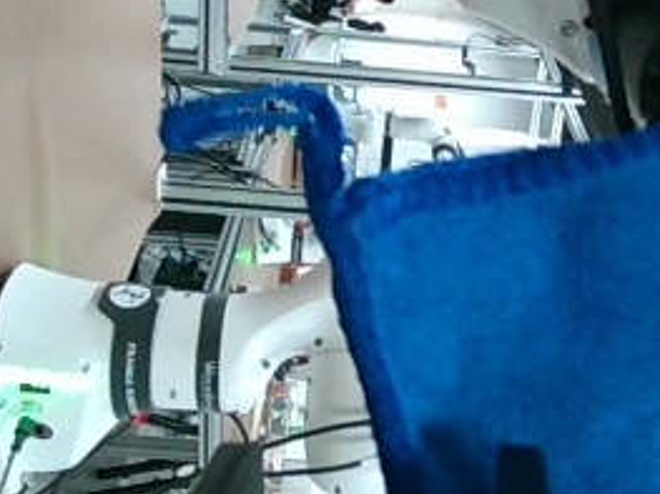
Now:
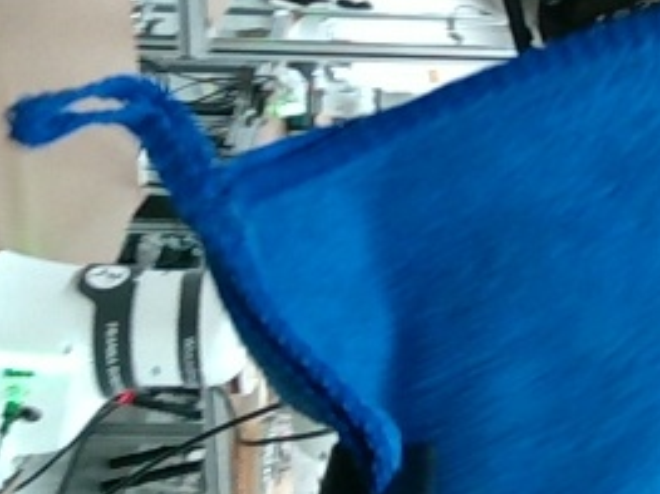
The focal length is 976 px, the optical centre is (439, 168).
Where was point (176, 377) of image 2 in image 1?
[193, 401]
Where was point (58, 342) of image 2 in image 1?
[77, 360]
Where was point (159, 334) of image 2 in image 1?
[178, 357]
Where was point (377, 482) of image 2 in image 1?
on the gripper
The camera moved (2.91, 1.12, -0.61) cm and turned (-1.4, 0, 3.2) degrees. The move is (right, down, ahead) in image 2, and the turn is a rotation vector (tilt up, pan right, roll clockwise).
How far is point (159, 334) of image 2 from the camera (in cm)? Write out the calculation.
Match in image 1: (178, 357)
Lens distortion: small
Without the rotation = (178, 357) rotated by (1.4, 0, -3.2) degrees = (189, 347)
Shift in x = 189 - 159 = 30 px
Pixels from centre = 189 - 439 = -250 px
Depth = (focal length × move right - pixels from centre × move ahead) / shift = (976 × 2.91 - (-250) × (-0.61)) / 30 = (2840.16 - 152.5) / 30 = 2687.66 / 30 = 89.6 cm
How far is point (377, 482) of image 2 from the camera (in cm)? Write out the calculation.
Match in image 1: it moves with the camera, so can't triangulate
Estimated depth ≈ 14.3 cm
